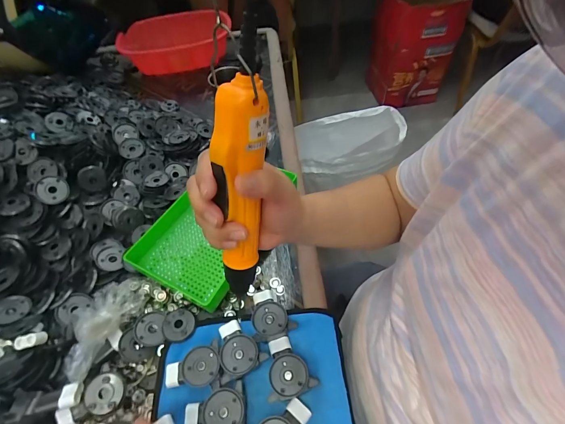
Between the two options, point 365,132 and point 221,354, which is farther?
point 365,132

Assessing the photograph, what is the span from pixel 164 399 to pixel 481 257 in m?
0.354

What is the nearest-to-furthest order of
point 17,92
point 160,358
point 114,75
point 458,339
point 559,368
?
point 559,368 < point 458,339 < point 160,358 < point 17,92 < point 114,75

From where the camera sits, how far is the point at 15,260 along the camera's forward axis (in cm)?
42.6

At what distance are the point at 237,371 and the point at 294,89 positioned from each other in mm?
2191

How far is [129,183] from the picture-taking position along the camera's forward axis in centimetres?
52.5

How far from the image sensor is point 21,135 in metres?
0.485

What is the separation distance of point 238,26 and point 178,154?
61.2 cm

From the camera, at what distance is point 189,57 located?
0.790 meters

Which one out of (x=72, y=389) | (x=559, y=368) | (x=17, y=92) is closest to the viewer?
(x=559, y=368)

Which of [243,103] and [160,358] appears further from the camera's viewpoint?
[160,358]

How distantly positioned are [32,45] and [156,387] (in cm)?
88.1

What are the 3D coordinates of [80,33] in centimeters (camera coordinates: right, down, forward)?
(-50.5, -44.4, 77.7)

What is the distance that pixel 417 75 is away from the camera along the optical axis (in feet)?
6.140

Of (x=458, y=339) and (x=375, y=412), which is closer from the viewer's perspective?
(x=458, y=339)

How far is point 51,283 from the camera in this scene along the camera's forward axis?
429mm

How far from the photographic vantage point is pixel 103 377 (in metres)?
0.344

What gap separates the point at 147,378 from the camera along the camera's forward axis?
1.208 ft

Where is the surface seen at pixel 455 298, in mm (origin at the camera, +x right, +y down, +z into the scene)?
(146, 73, 263)

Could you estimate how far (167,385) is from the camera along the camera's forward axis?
35.3 centimetres

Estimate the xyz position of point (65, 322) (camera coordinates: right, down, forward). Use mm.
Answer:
(-278, 141, 399)

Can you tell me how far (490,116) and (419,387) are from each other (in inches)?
10.31

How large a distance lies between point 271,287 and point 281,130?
1.147ft
